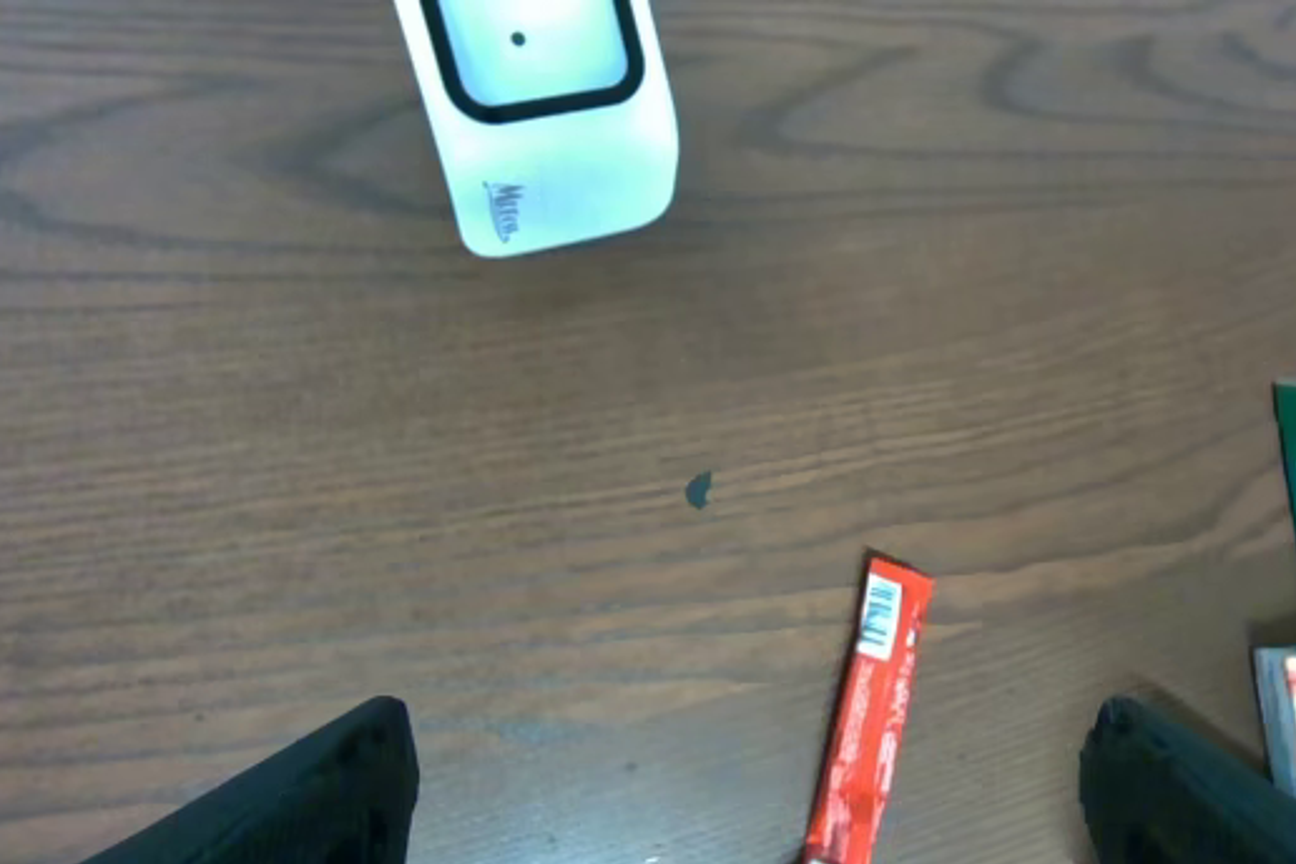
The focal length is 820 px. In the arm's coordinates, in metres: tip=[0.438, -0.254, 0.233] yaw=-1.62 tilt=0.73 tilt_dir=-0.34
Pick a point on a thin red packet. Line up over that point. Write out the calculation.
Thin red packet: at (872, 714)
Spot straight below the gripper: (587, 678)
Gap right in the picture ≈ 0.114 m
Gap up in the picture ≈ -0.013 m
Picture right, in the arm's axes = (cos(yaw), sin(yaw)) = (cos(-1.62), sin(-1.62)) = (-0.049, -0.999)
Picture up, in the arm's axes = (-sin(yaw), cos(yaw)) = (0.999, -0.049)
Move = gap right × picture right + gap up × picture up = 0.114 × (-0.049, -0.999) + (-0.013) × (0.999, -0.049) = (-0.019, -0.113) m
New position = tip + move = (0.438, -0.254) + (-0.019, -0.113) = (0.419, -0.367) m
Distance to move = √((-0.019)² + (-0.113)²) = 0.115 m
Lined up already (within 0.02 m)? 0.115 ≥ 0.02, so no
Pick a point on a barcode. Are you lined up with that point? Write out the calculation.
Barcode: at (882, 591)
Spot straight below the gripper: (587, 678)
Gap right in the picture ≈ 0.119 m
Gap up in the picture ≈ 0.037 m
Picture right, in the arm's axes = (cos(yaw), sin(yaw)) = (cos(-1.62), sin(-1.62)) = (-0.049, -0.999)
Picture up, in the arm's axes = (-sin(yaw), cos(yaw)) = (0.999, -0.049)
Move = gap right × picture right + gap up × picture up = 0.119 × (-0.049, -0.999) + 0.037 × (0.999, -0.049) = (0.031, -0.121) m
New position = tip + move = (0.438, -0.254) + (0.031, -0.121) = (0.469, -0.375) m
Distance to move = √(0.031² + (-0.121)²) = 0.125 m
Lined up (within 0.02 m)? 0.125 ≥ 0.02, so no
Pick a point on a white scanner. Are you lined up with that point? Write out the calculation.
White scanner: at (543, 76)
Spot straight below the gripper: (587, 678)
Gap right in the picture ≈ -0.033 m
Gap up in the picture ≈ 0.211 m
Picture right, in the arm's axes = (cos(yaw), sin(yaw)) = (cos(-1.62), sin(-1.62)) = (-0.049, -0.999)
Picture up, in the arm's axes = (-sin(yaw), cos(yaw)) = (0.999, -0.049)
Move = gap right × picture right + gap up × picture up = -0.033 × (-0.049, -0.999) + 0.211 × (0.999, -0.049) = (0.212, 0.023) m
New position = tip + move = (0.438, -0.254) + (0.212, 0.023) = (0.650, -0.231) m
Distance to move = √(0.212² + 0.023²) = 0.213 m
Lined up (within 0.02 m)? 0.213 ≥ 0.02, so no
